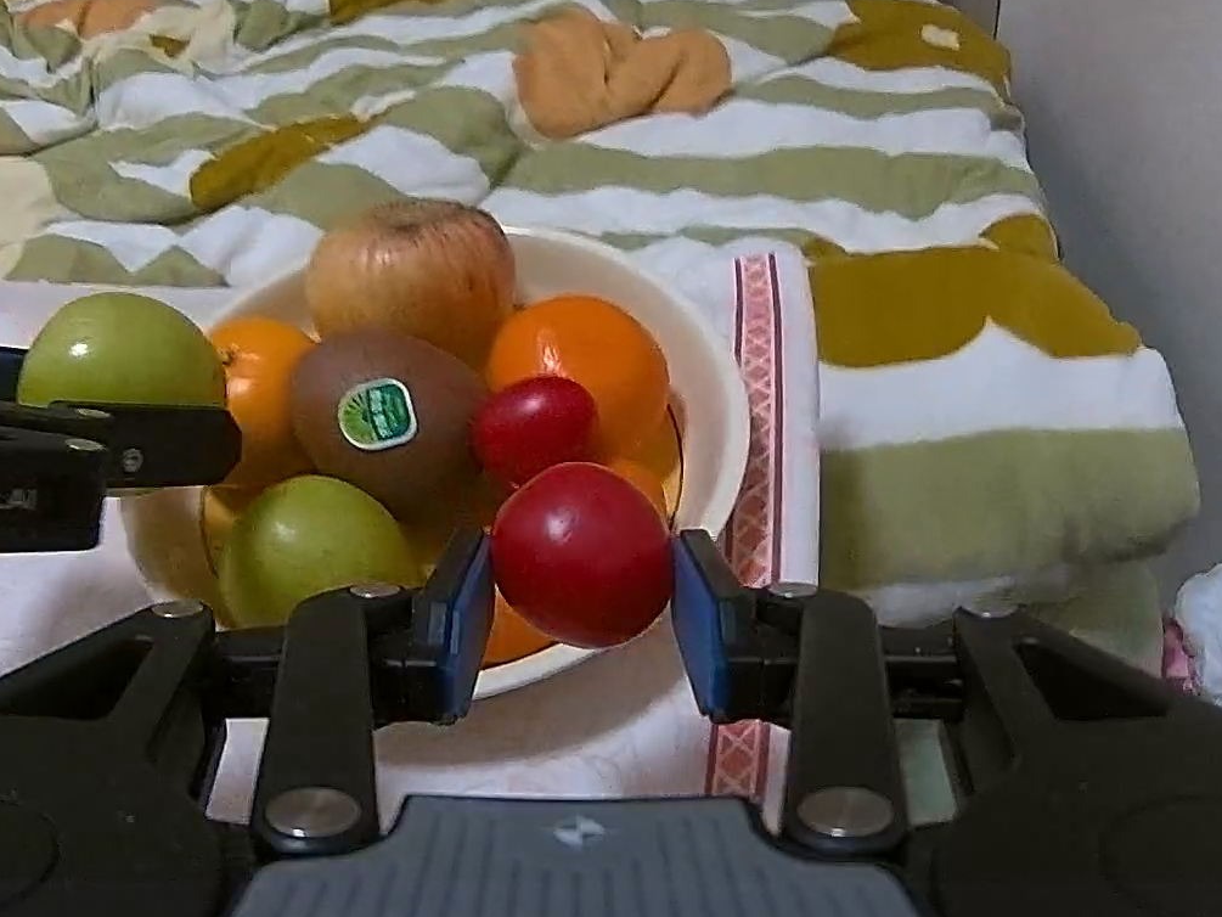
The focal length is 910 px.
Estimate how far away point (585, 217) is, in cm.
74.8
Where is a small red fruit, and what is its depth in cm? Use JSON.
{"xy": [583, 551], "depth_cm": 13.5}
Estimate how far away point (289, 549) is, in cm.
22.2
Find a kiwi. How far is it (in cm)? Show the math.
Pixel: (388, 417)
Edges: (298, 364), (478, 465)
Apparent size = √((478 − 298)² + (465 − 364)²) = 206 px
Real size ≈ 6.1 cm
Depth = focal length × real size / apparent size = 910 × 6.1 / 206 = 26.9 cm
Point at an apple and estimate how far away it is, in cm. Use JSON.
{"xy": [409, 277], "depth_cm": 28.8}
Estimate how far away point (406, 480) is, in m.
0.247
